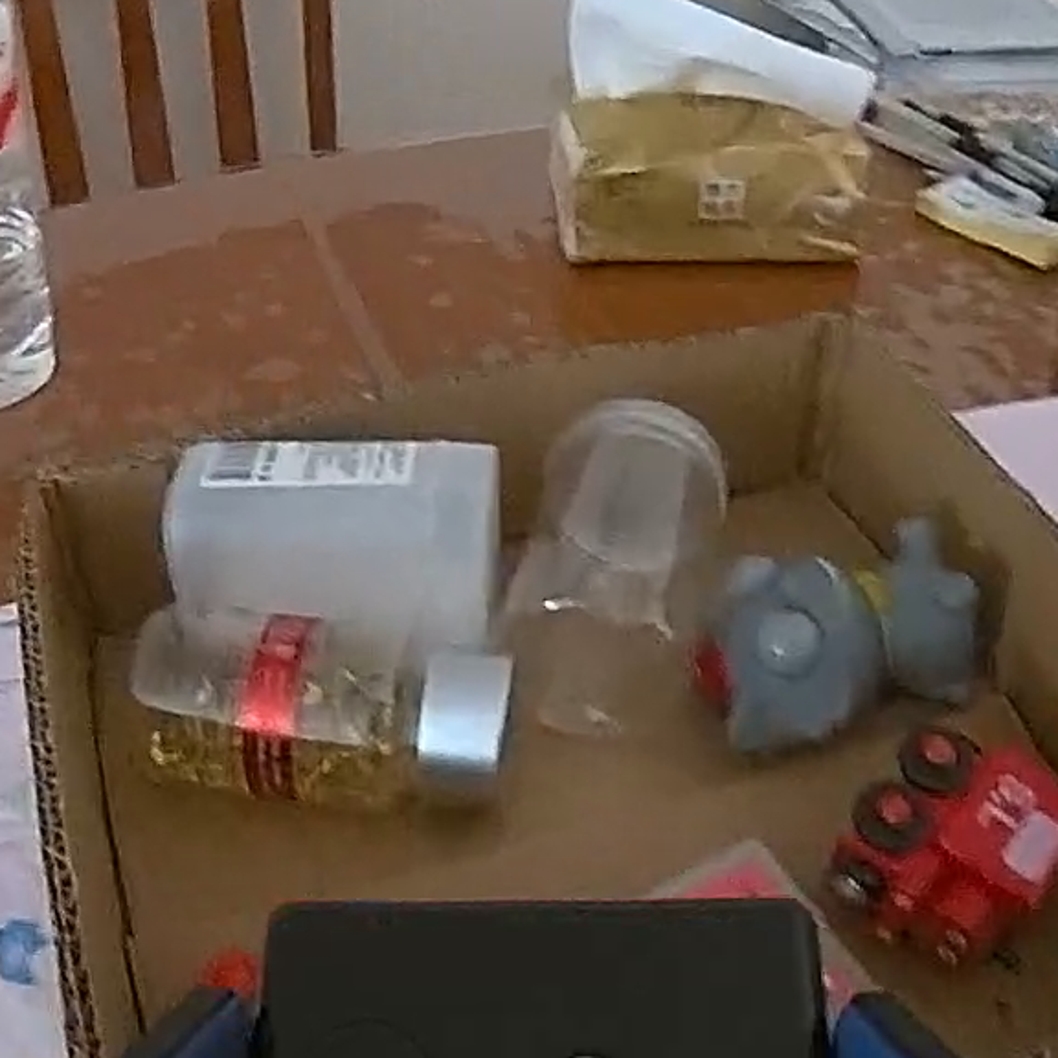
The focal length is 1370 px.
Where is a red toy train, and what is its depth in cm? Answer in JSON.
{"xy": [954, 847], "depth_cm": 29.8}
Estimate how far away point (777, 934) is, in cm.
15.3
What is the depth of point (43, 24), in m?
1.040
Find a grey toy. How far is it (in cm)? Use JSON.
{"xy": [812, 656], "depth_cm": 33.4}
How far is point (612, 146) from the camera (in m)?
0.541
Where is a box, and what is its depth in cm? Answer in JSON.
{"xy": [832, 439], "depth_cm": 42.5}
